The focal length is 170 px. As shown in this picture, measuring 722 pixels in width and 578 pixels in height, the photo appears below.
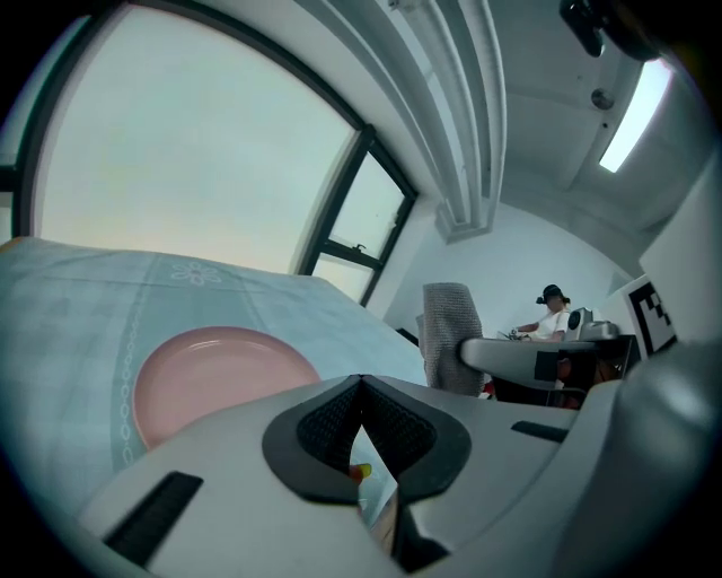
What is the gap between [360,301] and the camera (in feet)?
6.097

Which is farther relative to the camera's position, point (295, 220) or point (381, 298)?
point (381, 298)

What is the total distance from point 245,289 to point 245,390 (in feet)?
1.131

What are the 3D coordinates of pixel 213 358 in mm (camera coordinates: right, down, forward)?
(-230, 108, 206)

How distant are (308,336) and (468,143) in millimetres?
1507

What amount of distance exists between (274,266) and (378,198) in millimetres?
1004

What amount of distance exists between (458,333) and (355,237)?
4.436 feet

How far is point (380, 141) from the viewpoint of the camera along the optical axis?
1.025 meters

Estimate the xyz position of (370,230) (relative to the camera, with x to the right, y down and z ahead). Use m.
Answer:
(0.085, -0.523, 1.486)

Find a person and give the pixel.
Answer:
[551, 318]

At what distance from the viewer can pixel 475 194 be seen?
4.606 feet

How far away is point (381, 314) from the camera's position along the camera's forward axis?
1726mm

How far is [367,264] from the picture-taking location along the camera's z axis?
1.619 m

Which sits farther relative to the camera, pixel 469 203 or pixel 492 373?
pixel 469 203

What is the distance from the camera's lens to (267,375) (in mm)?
239

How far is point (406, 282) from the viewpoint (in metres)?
1.749

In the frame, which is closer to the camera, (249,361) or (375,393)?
(375,393)

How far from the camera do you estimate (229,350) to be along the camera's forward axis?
23.5 centimetres
